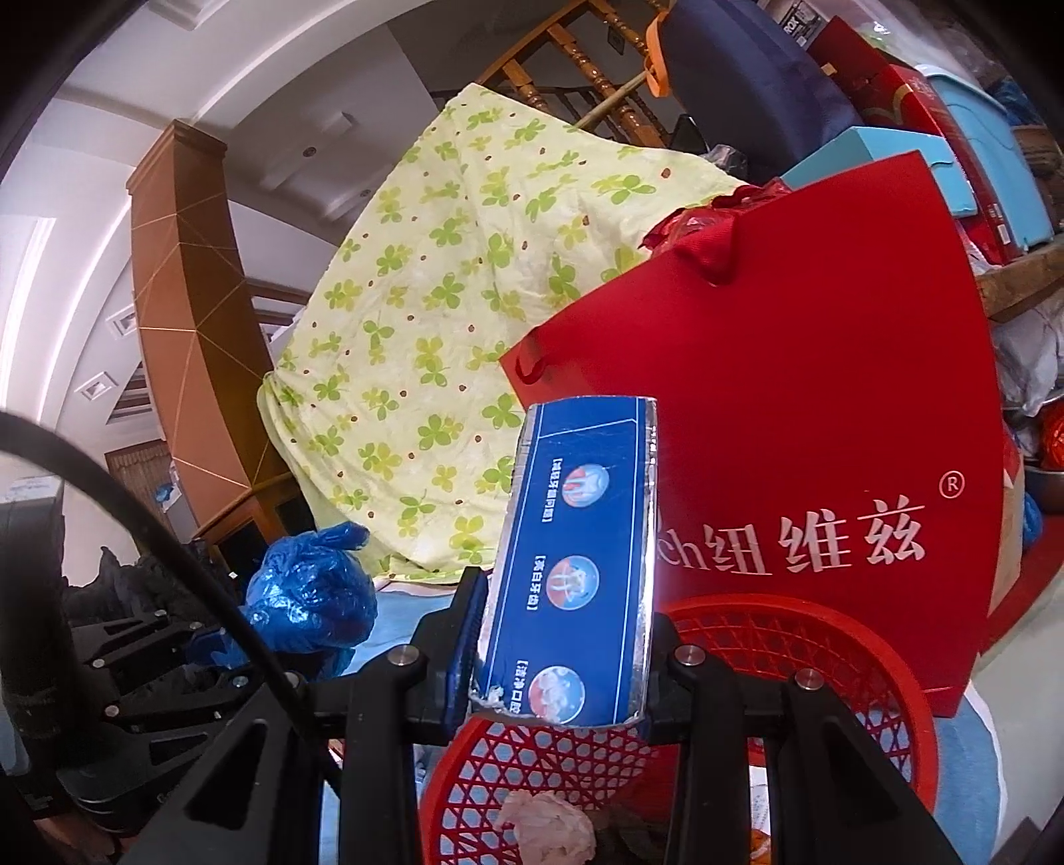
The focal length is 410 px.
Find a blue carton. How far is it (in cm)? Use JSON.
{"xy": [563, 647], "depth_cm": 8.1}
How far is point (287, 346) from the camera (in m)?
1.158
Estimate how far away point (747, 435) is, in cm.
16.5
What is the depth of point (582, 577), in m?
0.090
